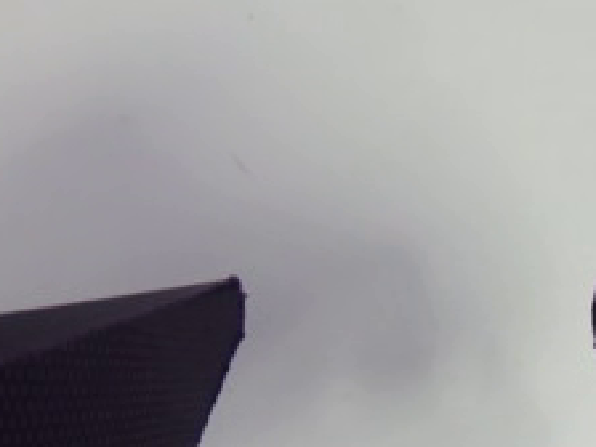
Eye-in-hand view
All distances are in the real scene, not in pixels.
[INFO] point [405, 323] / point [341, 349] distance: 2.1 cm
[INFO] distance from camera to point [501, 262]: 17.8 cm
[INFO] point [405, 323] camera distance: 17.8 cm
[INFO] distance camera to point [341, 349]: 17.9 cm
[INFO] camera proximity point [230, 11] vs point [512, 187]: point [512, 187]
